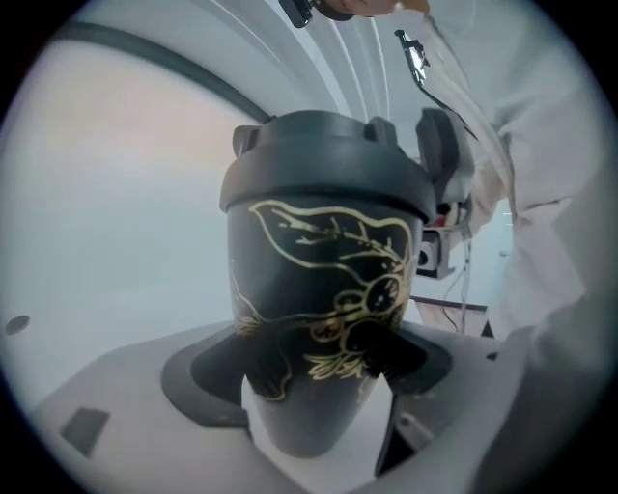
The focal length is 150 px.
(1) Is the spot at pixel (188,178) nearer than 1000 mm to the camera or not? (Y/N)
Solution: Y
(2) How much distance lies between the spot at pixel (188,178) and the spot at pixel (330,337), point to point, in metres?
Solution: About 0.88 m apart.
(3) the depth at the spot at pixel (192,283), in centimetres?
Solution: 64 cm, roughly.
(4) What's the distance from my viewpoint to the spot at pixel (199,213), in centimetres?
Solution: I'd say 64 cm.
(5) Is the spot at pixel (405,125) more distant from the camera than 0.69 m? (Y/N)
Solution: Y
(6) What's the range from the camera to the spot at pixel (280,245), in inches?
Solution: 2 in, roughly.
